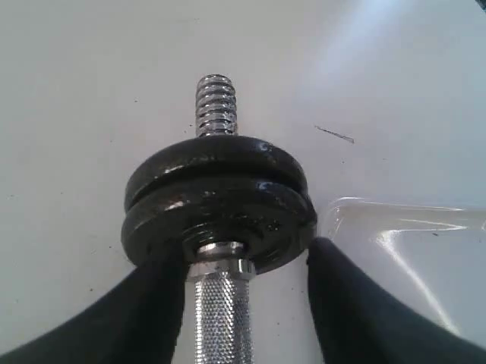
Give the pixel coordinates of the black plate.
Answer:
[217, 155]

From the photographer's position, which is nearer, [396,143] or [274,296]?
[274,296]

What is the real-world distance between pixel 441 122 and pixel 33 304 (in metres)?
0.372

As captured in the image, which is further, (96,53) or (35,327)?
(96,53)

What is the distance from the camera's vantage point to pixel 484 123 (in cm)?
40.1

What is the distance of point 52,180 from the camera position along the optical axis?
0.724 ft

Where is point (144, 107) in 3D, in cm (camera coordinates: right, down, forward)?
(-7.0, -4.2, 26.9)

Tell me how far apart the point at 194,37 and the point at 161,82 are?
2.51 inches

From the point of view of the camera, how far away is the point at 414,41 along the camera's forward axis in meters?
0.441

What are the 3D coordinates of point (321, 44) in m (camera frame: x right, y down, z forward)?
(0.081, -0.122, 0.378)

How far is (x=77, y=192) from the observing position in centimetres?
22.2

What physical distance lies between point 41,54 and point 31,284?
0.162 metres

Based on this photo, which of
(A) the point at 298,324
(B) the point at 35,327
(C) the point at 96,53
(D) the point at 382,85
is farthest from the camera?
(D) the point at 382,85

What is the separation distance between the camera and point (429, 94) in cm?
39.4

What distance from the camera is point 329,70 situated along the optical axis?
36.1cm

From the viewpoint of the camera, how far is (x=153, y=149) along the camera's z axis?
0.253m

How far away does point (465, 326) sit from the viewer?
26.4 centimetres

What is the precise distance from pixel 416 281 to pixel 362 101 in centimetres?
16.5
